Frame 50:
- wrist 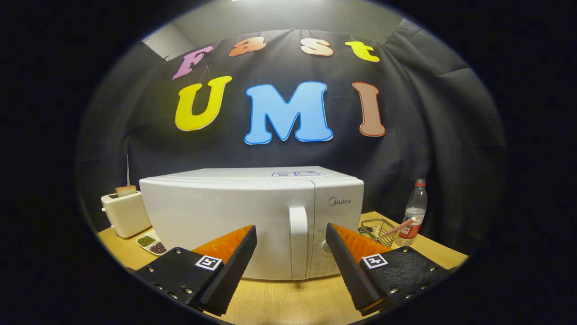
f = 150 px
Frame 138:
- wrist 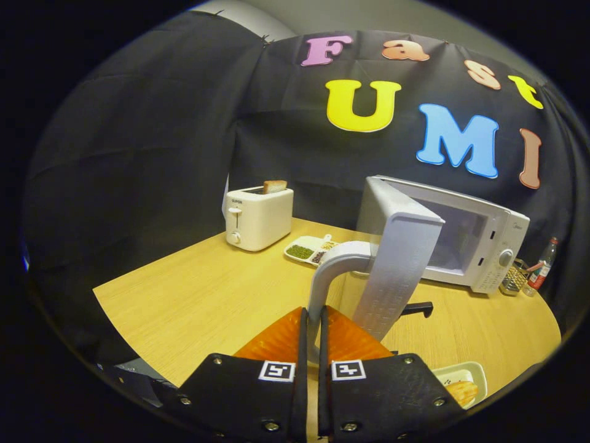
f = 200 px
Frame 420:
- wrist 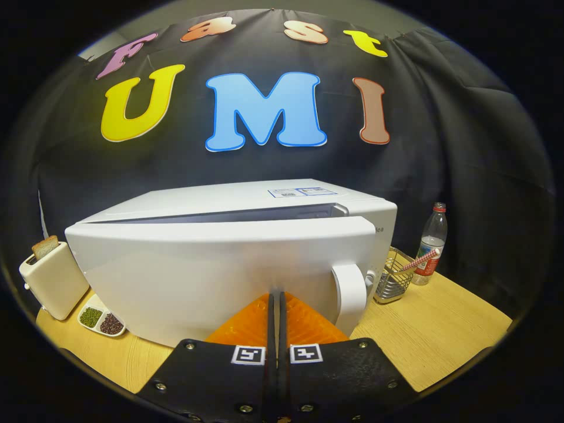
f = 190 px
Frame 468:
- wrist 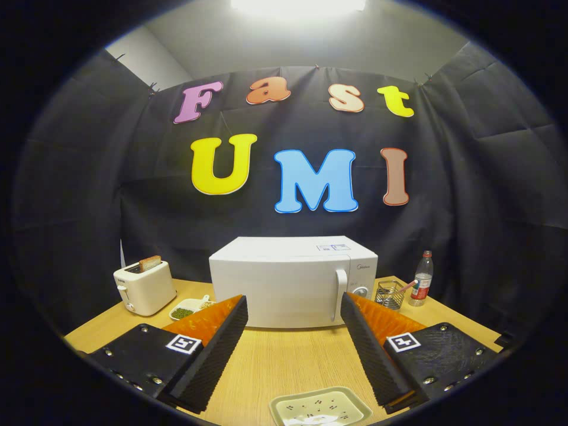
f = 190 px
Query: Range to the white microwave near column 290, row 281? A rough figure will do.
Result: 39 centimetres
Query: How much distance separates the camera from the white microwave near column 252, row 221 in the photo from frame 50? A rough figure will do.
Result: 16 centimetres
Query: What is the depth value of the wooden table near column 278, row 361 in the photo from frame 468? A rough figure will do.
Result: 29 centimetres
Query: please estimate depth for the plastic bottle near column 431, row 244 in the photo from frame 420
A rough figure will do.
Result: 30 centimetres
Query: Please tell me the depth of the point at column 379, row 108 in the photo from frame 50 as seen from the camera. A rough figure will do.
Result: 53 centimetres
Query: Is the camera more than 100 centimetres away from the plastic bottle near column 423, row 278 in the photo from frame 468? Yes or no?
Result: no
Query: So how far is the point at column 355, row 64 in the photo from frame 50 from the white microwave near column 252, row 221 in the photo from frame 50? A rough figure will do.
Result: 85 centimetres
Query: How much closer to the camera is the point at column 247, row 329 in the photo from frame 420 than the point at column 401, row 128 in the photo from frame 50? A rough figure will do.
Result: 43 centimetres
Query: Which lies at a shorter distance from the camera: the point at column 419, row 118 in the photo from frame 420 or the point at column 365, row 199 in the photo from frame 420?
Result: the point at column 365, row 199 in the photo from frame 420
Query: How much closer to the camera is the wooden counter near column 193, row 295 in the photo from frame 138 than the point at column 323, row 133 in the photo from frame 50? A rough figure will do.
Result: 22 centimetres
